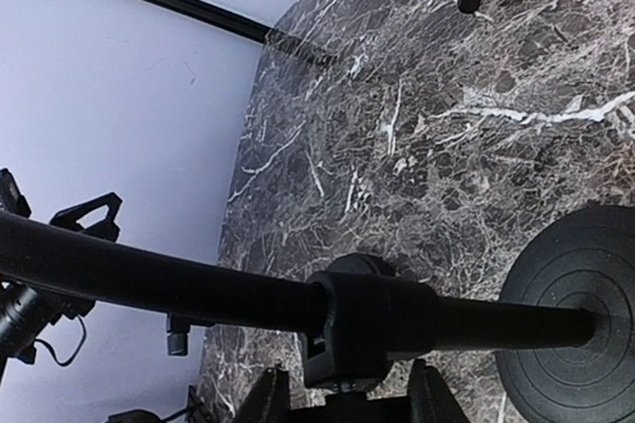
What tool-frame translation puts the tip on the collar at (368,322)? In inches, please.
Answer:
0.2 inches right, 0.6 inches up, 0.3 inches forward
